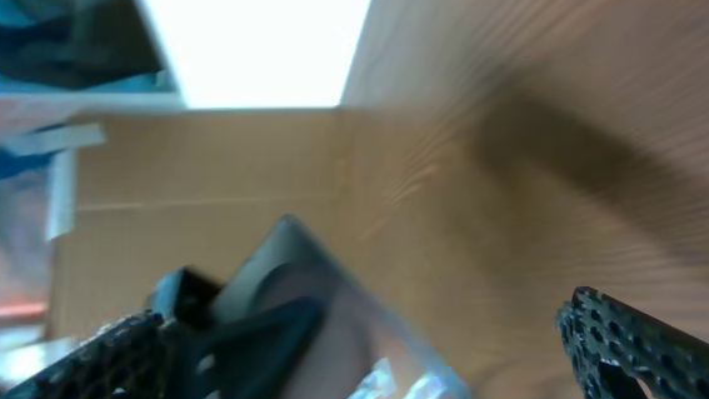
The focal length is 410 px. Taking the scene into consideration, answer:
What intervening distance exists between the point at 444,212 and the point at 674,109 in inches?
9.27

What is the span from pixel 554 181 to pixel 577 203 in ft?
0.071

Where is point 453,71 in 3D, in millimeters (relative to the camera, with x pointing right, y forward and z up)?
(90, 367, 116)

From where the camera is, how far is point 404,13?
1.588ft

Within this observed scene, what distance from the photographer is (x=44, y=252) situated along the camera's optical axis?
2.441ft

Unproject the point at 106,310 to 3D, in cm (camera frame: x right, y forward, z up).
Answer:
(-45.9, 74.4, -20.6)

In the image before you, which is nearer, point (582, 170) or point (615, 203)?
point (615, 203)

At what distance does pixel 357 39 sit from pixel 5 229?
0.741 meters

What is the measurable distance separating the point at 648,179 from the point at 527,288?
114 mm

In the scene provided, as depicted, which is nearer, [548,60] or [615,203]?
[615,203]

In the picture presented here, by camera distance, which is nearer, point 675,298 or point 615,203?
point 675,298

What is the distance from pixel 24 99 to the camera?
79.6cm

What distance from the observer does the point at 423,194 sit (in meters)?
0.446

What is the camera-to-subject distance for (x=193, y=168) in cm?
83.9

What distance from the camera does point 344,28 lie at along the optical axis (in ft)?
2.300

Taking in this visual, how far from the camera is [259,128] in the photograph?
0.893 meters

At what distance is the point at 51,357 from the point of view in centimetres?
71.2

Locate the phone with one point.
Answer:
(388,340)
